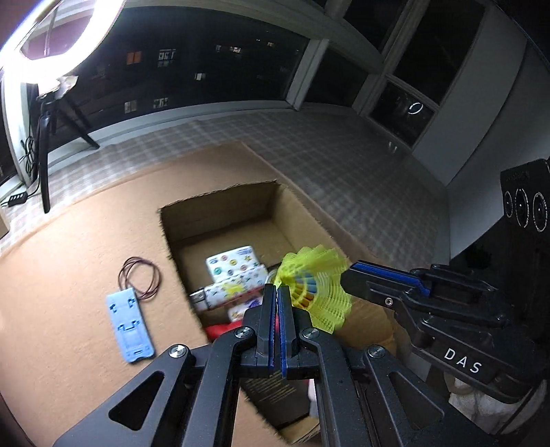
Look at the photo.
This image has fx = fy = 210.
Q: I need to know: is the surface at [370, 91] nearer the camera than the surface at [370, 233] is?
A: No
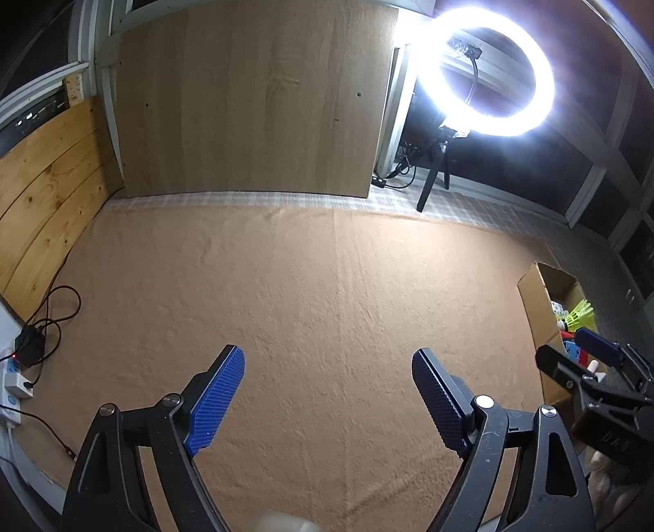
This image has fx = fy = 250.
Q: I need to know: is the surface at [268, 424] nearer the camera than the surface at [251, 143] is?
A: Yes
